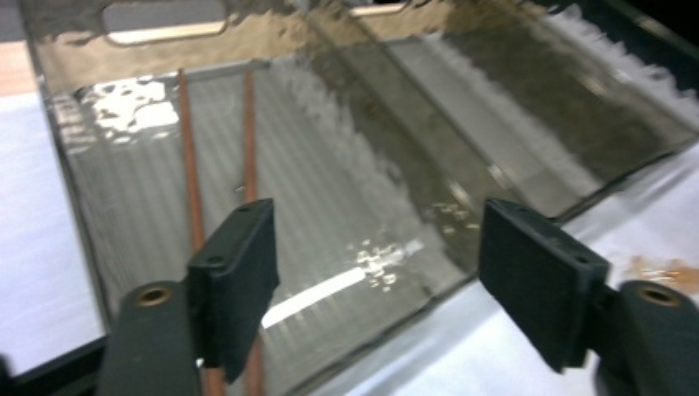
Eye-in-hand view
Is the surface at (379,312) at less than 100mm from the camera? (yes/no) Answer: No.
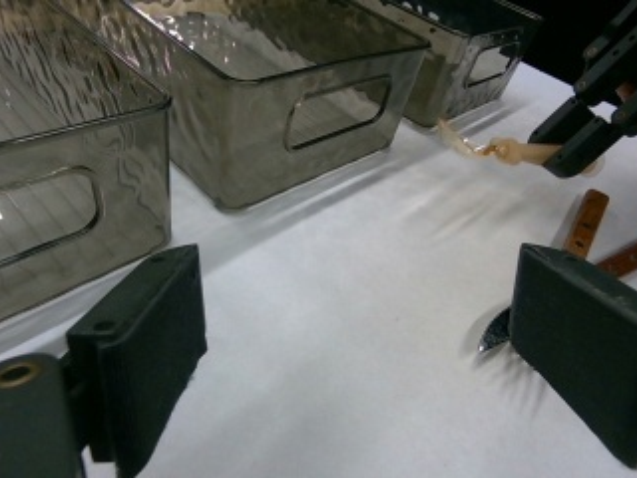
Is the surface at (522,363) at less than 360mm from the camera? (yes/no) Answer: Yes.
